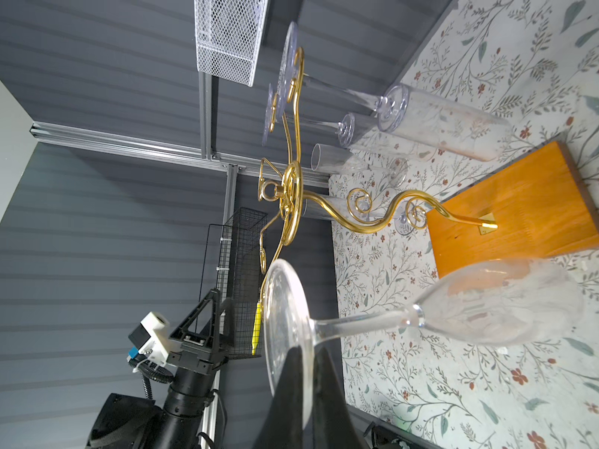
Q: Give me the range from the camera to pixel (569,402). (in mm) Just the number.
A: 269
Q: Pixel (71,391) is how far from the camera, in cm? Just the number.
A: 62
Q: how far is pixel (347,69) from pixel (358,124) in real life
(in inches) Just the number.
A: 16
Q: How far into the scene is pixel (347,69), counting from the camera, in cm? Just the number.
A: 63
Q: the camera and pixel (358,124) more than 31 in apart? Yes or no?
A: no
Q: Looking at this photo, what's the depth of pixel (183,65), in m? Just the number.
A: 0.62
